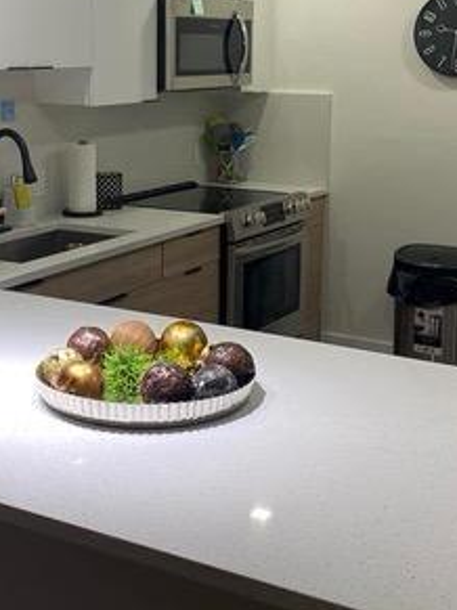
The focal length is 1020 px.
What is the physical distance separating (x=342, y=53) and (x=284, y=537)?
3.87 meters

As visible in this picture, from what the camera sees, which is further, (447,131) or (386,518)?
(447,131)

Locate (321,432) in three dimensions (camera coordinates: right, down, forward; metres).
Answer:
(0.16, 0.22, 1.83)

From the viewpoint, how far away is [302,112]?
510cm

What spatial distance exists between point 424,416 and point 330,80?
3366 mm

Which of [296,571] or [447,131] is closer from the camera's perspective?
[296,571]

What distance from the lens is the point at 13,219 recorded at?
3770 millimetres

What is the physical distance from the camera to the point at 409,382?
212 centimetres

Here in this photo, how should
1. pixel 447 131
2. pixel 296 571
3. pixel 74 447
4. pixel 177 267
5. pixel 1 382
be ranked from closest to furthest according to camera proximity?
pixel 296 571 → pixel 74 447 → pixel 1 382 → pixel 177 267 → pixel 447 131

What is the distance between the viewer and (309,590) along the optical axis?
131cm

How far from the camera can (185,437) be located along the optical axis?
1.80 m

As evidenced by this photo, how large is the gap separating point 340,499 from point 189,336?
559 millimetres

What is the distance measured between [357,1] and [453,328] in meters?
1.62

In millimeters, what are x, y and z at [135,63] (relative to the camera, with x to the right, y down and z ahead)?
(-369, -957, 3967)

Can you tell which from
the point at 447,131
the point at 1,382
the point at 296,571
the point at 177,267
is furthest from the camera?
the point at 447,131

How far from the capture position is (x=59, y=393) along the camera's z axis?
6.05 feet

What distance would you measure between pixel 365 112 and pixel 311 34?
0.48m

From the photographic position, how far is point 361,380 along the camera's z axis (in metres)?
2.13

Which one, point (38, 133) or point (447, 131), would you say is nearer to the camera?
point (38, 133)

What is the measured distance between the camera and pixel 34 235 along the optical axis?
3.74 meters

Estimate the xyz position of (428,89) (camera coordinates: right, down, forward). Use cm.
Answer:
(94, -102, 478)

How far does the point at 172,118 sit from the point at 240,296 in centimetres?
111

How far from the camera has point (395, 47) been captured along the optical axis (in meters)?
4.82
